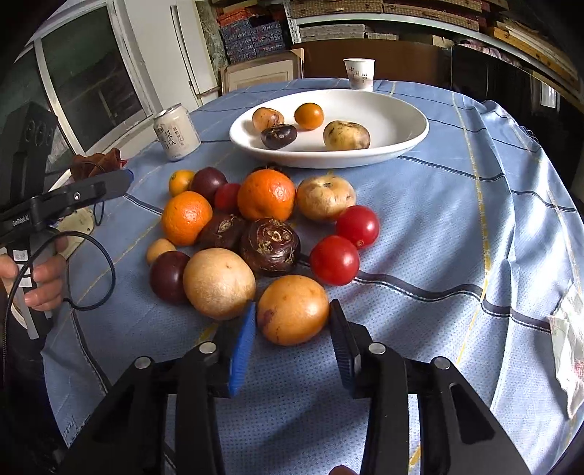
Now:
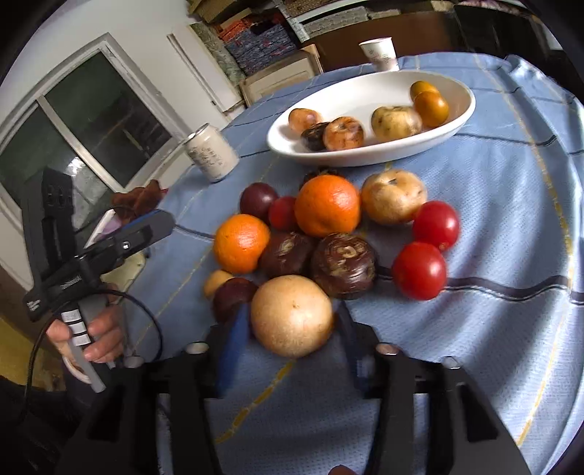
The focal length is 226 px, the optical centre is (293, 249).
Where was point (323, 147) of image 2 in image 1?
[277, 146]
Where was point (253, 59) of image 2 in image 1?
[241, 49]
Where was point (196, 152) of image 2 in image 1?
[163, 129]
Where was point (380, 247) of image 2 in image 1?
[304, 238]
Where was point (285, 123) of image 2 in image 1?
[249, 119]
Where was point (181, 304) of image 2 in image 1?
[123, 268]
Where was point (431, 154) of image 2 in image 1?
[373, 169]
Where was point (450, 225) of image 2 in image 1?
[369, 228]
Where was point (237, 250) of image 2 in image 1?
[182, 222]
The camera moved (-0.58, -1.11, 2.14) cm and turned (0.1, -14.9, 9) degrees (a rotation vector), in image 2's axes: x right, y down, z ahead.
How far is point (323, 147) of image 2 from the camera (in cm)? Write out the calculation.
In image 1: (277, 146)
Lens distortion: too large to triangulate
Depth by eye ≈ 21.6 cm
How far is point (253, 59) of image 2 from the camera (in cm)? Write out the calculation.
In image 1: (241, 49)
Lens distortion: too large to triangulate
Depth by eye ≈ 119.7 cm
